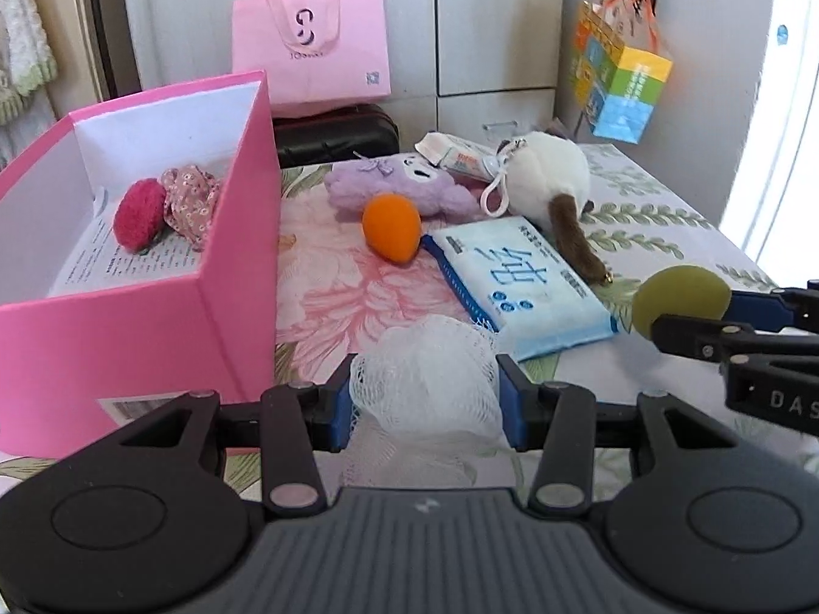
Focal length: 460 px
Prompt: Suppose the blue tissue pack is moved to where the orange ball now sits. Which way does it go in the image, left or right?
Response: left

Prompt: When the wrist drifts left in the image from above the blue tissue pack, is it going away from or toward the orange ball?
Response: toward

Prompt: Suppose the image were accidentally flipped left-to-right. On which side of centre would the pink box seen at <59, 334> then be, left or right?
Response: right

